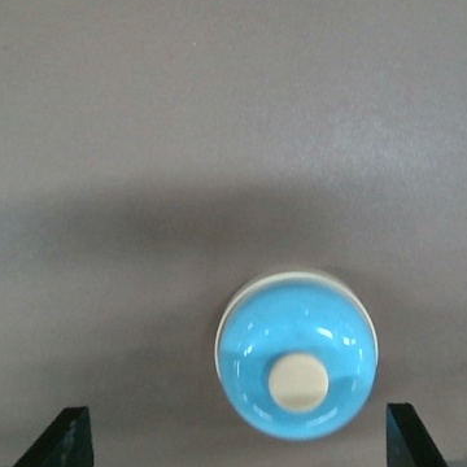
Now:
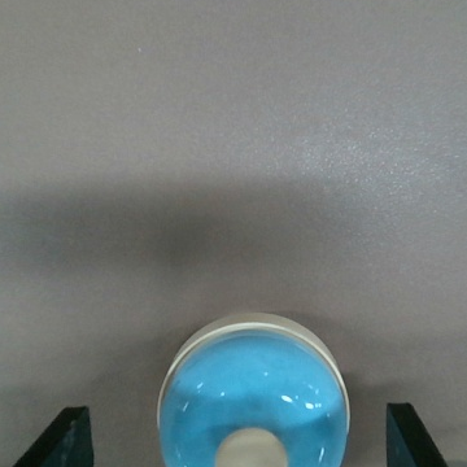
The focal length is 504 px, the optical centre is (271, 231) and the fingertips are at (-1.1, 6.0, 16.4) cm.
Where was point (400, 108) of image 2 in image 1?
[418, 88]
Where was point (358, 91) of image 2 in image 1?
[381, 74]
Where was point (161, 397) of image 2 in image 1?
[217, 340]
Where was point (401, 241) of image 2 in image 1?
[421, 204]
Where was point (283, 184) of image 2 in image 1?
[317, 157]
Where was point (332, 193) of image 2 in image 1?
[360, 163]
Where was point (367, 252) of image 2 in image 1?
[391, 213]
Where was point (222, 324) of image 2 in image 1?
[266, 277]
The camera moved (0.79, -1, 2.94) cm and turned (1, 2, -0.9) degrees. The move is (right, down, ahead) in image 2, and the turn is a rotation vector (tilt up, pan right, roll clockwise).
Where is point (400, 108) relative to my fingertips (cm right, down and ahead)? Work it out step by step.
In image 1: (418, 88)
Lens distortion: small
Without the rotation = (418, 88) rotated by (-1, -2, 0.9) degrees = (401, 101)
Disparity in y = 101 − 108 = -7 px, too small to triangulate
Estimated depth ≈ 16.9 cm
Right of the camera = (x − centre x) × depth ÷ focal length = (400 − 271) × 16.9 ÷ 504 = 4.3 cm
Down from the camera = (y − centre y) × depth ÷ focal length = (108 − 231) × 16.9 ÷ 504 = -4.1 cm
Offset = (right, down, depth) − fingertips = (4.3, -4.1, 16.9) − (-1.1, 6.0, 16.4) = (5.4, -10.1, 0.5) cm
Would closing now pinch that exact spot? no
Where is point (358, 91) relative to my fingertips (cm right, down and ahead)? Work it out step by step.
In image 1: (381, 74)
Lens distortion: small
Without the rotation = (381, 74) rotated by (-1, -2, 0.9) degrees = (365, 86)
Disparity in x = 365 − 358 = 7 px, too small to triangulate
Estimated depth ≈ 16.9 cm
Right of the camera = (x − centre x) × depth ÷ focal length = (358 − 271) × 16.9 ÷ 504 = 2.9 cm
Down from the camera = (y − centre y) × depth ÷ focal length = (91 − 231) × 16.9 ÷ 504 = -4.7 cm
Offset = (right, down, depth) − fingertips = (2.9, -4.7, 16.9) − (-1.1, 6.0, 16.4) = (4.0, -10.7, 0.5) cm
Would closing now pinch that exact spot? no
